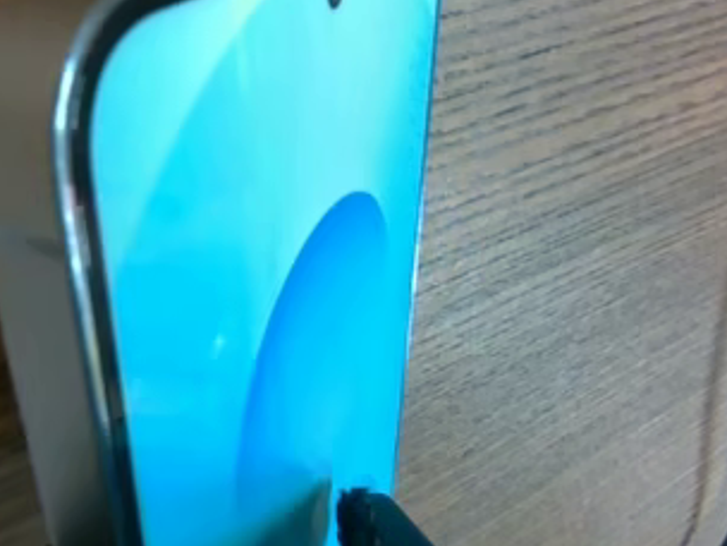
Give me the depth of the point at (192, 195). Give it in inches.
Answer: 2.4 in
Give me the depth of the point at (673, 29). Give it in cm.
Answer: 14.1 cm
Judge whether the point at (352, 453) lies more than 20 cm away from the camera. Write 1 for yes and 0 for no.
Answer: 0
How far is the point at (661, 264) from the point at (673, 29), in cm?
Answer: 5.4 cm
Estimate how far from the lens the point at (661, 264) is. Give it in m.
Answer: 0.176 m
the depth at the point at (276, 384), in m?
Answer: 0.083 m
